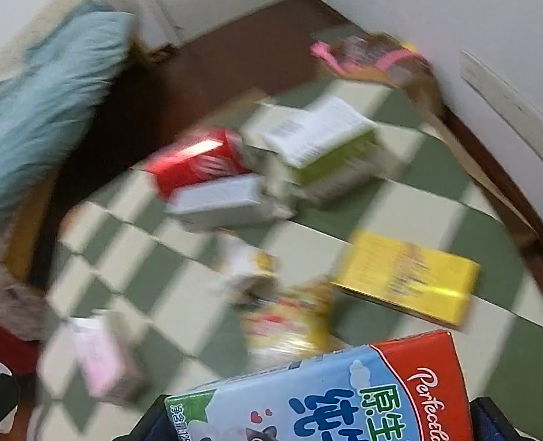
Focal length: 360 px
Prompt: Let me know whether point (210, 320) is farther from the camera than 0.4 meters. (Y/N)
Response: N

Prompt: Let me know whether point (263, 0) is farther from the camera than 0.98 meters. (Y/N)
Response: Y

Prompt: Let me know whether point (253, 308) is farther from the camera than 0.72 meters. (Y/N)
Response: N

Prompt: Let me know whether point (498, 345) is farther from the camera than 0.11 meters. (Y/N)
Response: Y

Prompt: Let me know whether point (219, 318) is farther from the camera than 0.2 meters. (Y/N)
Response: Y

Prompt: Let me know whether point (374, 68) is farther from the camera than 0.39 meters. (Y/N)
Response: Y

